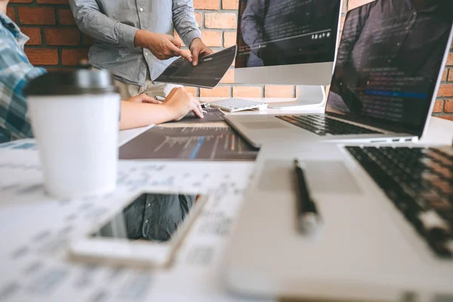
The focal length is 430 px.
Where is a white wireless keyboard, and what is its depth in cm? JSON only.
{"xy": [238, 105], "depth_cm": 113.9}
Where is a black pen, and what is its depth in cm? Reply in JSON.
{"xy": [305, 204], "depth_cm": 38.6}
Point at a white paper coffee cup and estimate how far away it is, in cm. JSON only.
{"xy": [75, 134], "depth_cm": 41.8}
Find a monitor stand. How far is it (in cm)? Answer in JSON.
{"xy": [304, 98], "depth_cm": 133.6}
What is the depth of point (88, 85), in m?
0.416
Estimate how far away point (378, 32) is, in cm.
80.1
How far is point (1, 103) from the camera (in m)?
0.698
